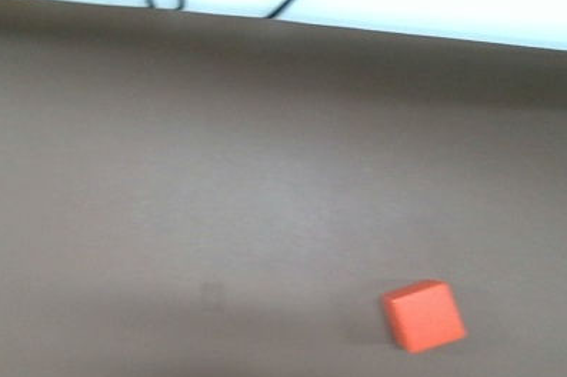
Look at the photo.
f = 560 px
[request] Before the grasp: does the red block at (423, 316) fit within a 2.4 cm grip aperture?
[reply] No
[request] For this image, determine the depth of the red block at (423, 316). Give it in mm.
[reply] 479 mm
